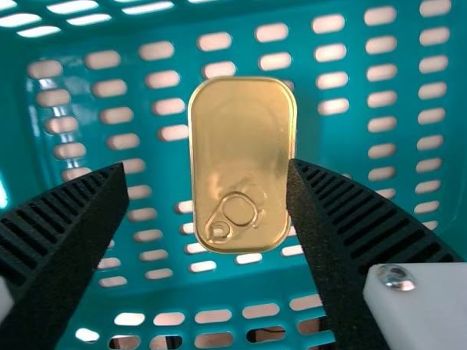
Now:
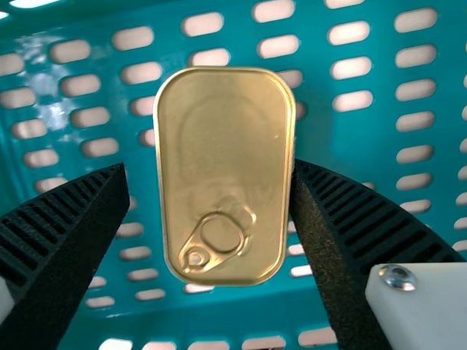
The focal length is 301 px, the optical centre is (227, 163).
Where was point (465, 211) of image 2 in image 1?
[422, 198]
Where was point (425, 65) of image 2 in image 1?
[388, 79]
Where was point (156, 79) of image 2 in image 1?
[175, 85]
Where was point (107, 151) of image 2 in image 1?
[129, 145]
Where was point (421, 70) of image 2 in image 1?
[386, 84]
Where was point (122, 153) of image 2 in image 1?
[142, 147]
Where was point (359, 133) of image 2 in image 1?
[338, 133]
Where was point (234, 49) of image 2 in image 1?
[239, 63]
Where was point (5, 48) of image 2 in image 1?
[46, 55]
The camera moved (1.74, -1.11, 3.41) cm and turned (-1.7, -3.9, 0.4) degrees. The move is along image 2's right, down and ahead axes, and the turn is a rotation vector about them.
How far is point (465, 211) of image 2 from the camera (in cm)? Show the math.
In image 1: (422, 198)
Lens distortion: small
With the camera's turn undone = (422, 198) rotated by (1.7, 3.9, -0.4) degrees = (452, 189)
Shift in y = 189 − 211 = -22 px
Pixels from centre = 189 − 163 = 26 px
Depth = (focal length × move down − pixels from centre × move ahead) / shift = (301 × (-1.11) − 26 × 3.41) / (-22) = (-334.11 − 88.66) / (-22) = -422.77 / (-22) = 19.2 cm
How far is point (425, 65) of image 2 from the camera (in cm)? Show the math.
In image 1: (388, 79)
Lens distortion: small
With the camera's turn undone = (388, 79) rotated by (1.7, 3.9, -0.4) degrees = (416, 64)
Shift in x = 416 − 425 = -9 px, too small to triangulate
Depth ≈ 16.3 cm
